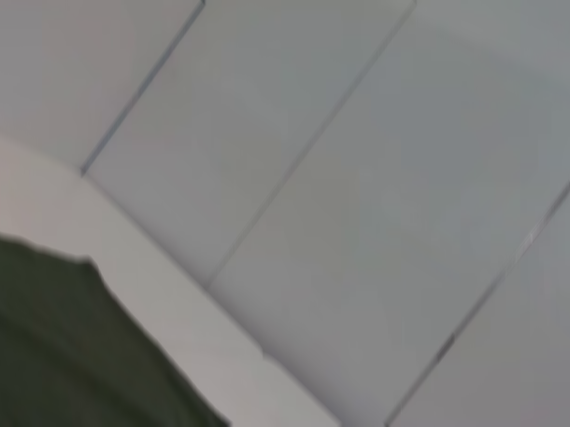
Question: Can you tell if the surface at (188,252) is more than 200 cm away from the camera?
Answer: No.

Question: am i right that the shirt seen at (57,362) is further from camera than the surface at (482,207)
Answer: No.

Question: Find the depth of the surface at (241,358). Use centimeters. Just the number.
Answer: 80.2

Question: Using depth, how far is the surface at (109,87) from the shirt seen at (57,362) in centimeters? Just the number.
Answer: 78.2

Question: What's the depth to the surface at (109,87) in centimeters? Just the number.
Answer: 112.8

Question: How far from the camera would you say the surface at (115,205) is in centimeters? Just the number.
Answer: 114.7

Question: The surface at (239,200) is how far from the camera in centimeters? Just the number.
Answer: 105.4

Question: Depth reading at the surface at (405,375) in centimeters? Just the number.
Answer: 86.4

